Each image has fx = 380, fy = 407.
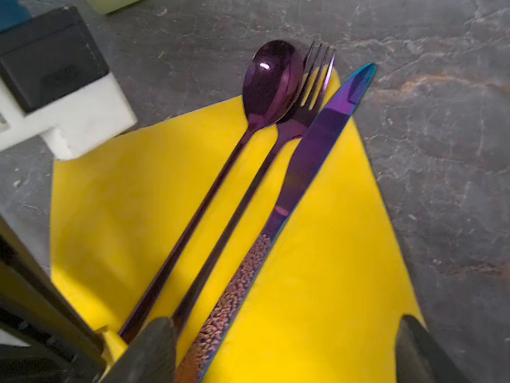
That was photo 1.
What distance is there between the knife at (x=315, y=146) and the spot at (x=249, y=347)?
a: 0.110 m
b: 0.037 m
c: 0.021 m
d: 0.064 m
a

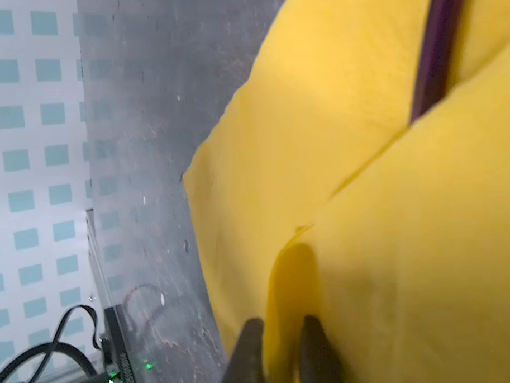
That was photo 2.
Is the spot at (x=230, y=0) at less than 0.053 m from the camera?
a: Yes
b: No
b

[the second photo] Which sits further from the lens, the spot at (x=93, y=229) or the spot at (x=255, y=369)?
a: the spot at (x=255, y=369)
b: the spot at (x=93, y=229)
b

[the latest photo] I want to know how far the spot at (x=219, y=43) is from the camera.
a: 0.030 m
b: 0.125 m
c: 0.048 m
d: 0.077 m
b

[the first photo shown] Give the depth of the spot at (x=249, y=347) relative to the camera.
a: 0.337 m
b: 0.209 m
b

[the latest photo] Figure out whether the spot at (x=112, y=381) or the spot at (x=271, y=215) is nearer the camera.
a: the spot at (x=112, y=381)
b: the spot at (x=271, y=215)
b

